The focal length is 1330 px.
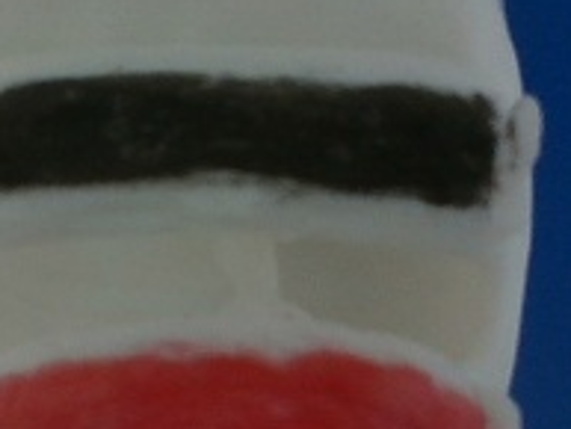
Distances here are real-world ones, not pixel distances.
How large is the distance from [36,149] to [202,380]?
0.065ft

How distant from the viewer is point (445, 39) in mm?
97

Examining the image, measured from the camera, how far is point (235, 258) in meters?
0.093

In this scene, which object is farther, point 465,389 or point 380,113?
point 465,389

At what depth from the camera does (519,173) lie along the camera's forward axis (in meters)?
0.139

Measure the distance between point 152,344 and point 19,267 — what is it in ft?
0.038

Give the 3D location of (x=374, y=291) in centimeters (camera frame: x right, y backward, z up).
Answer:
(0.6, -9.5, -0.5)

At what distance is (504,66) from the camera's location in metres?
0.146

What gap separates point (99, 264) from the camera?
0.093 m

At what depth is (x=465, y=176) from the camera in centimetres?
9.4

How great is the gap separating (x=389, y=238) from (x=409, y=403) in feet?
0.038

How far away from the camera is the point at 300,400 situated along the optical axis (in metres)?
0.090

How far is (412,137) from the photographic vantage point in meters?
0.093

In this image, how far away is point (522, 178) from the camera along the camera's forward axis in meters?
0.142

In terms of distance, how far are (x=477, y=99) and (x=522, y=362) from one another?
0.066m

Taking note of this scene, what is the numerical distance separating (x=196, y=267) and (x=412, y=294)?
0.015 metres

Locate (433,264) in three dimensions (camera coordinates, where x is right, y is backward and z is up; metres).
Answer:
(0.010, -0.095, -0.004)

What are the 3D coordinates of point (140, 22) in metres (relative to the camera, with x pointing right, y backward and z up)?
(-0.010, -0.095, 0.014)
